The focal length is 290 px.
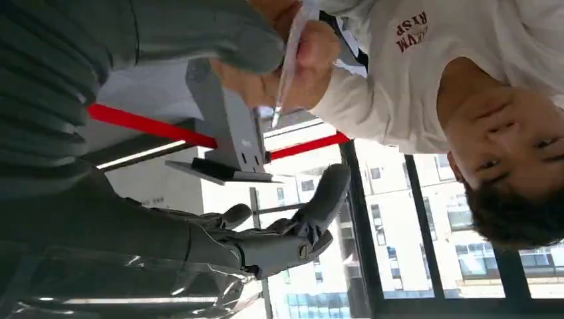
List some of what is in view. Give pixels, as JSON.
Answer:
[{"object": "card", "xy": [290, 60]}]

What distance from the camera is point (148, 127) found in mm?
915
